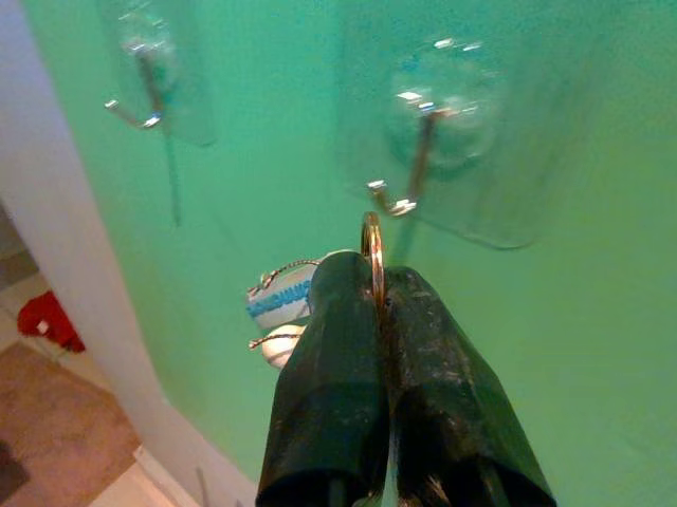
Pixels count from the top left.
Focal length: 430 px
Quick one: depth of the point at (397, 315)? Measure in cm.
7.6
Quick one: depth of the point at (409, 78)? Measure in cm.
10.4
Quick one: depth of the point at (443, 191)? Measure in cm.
11.2
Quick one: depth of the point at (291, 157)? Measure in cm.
14.1
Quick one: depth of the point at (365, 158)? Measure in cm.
12.3
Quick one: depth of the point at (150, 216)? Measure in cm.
22.7
